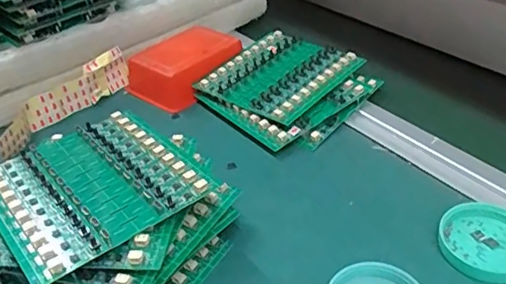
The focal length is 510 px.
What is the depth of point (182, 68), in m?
0.57
